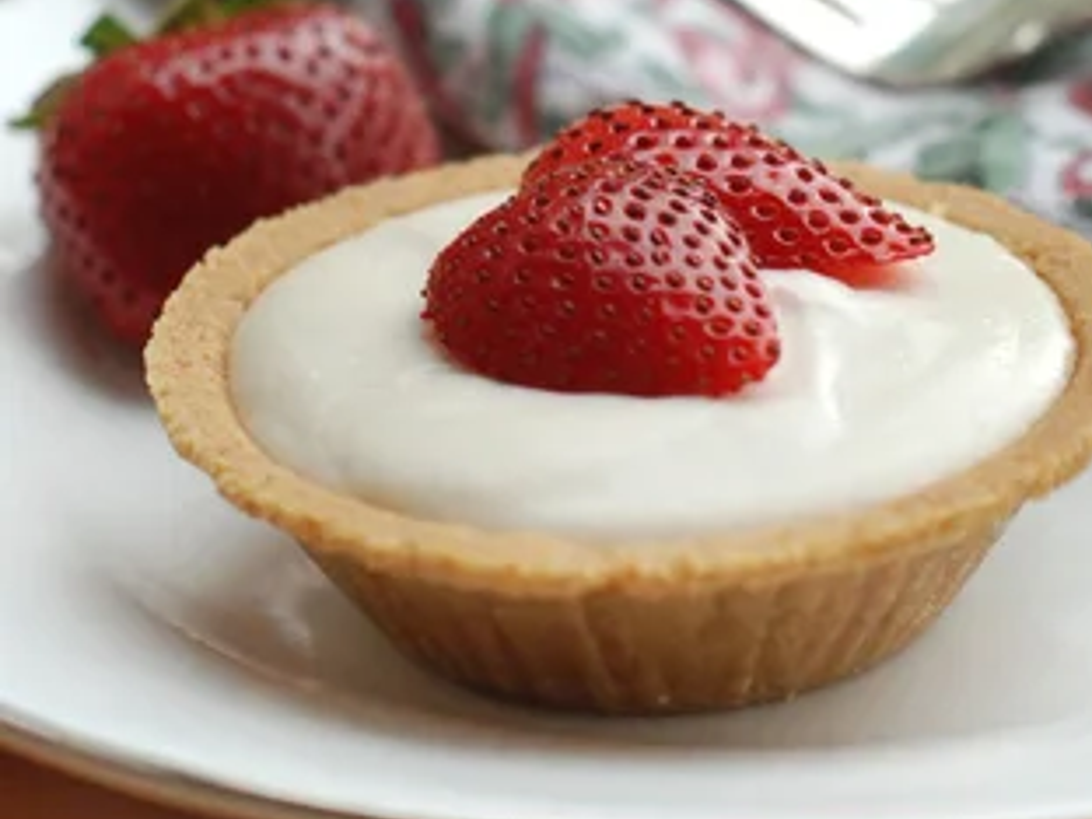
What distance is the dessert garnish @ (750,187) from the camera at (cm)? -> 32.6 centimetres
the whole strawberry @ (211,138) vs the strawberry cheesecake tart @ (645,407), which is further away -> The whole strawberry
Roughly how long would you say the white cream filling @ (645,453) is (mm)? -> 66 millimetres
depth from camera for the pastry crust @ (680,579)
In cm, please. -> 29.2 centimetres
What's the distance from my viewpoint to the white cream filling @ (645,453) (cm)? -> 30.1 centimetres
